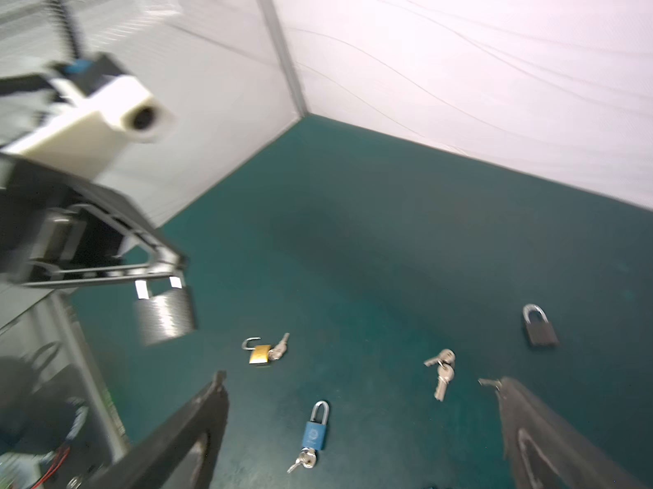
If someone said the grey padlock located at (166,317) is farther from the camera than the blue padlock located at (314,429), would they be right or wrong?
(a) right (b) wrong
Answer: b
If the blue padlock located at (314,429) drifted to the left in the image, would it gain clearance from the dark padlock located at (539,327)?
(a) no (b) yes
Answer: b
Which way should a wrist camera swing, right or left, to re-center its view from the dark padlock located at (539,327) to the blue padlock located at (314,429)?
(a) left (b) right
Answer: a
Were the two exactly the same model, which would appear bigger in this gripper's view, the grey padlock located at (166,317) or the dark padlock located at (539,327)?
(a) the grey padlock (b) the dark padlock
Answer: a
